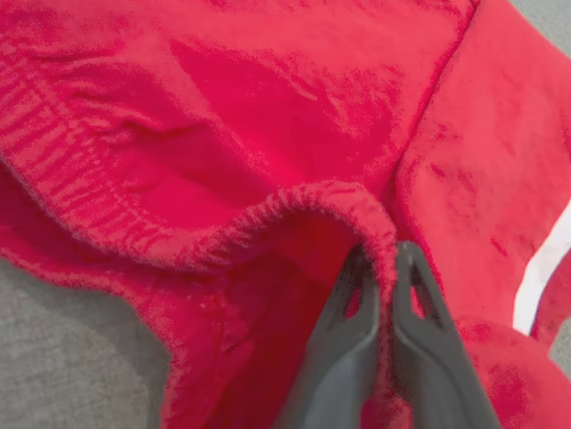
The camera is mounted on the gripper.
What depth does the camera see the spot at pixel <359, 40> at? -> 150 mm.
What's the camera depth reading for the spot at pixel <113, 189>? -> 133 mm.
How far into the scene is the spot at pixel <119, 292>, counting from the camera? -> 130 mm.
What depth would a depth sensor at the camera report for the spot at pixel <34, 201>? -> 132 mm.
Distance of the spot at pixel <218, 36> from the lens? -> 139 mm.
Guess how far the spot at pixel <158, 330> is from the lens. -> 129 mm.
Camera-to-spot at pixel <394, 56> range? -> 152 mm.
